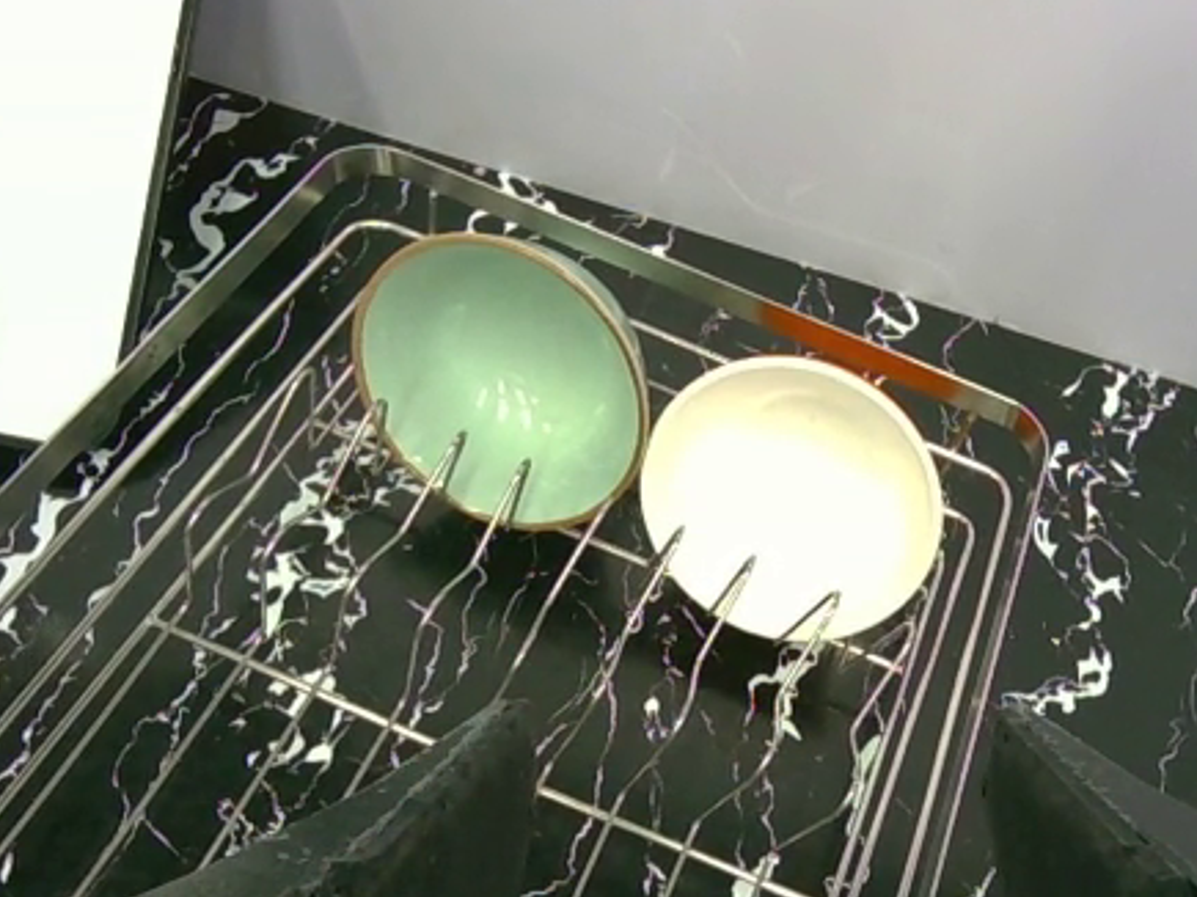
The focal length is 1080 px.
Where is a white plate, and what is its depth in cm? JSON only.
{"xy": [785, 460], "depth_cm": 41.9}
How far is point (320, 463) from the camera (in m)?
0.480
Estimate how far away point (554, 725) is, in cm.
44.0
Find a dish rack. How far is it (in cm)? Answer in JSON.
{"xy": [210, 617], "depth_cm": 43.5}
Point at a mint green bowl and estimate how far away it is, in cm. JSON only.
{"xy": [491, 342], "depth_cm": 42.3}
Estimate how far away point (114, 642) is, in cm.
42.2
